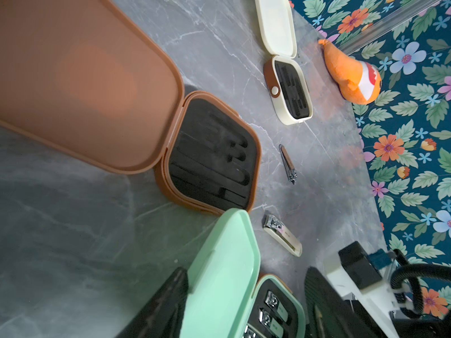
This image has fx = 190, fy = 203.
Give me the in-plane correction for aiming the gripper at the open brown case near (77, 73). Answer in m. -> Shift it 0.107 m to the left and 0.085 m up.
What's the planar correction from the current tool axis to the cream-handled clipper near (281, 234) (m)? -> In the gripper's own frame, pointing the fingers straight at the cream-handled clipper near (281, 234) calls for a shift of 0.039 m to the right and 0.088 m down.
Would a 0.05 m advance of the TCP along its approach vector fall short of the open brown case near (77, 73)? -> Yes.
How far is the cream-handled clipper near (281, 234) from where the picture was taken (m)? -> The depth is 0.239 m.
